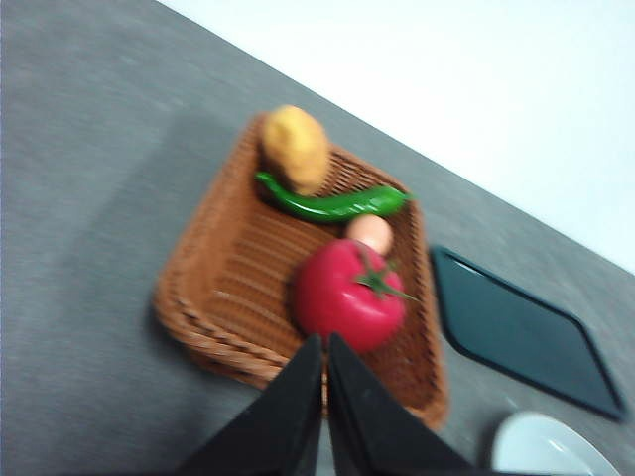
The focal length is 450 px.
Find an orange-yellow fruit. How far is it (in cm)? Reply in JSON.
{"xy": [295, 148], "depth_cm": 38.4}
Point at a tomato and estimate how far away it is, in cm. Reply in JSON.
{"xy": [347, 294], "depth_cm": 30.0}
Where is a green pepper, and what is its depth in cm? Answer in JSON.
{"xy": [332, 205], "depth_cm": 43.8}
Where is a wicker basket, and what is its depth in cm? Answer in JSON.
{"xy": [213, 288], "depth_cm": 32.6}
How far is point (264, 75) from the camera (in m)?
0.663
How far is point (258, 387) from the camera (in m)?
0.295
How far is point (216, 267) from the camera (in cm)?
33.3
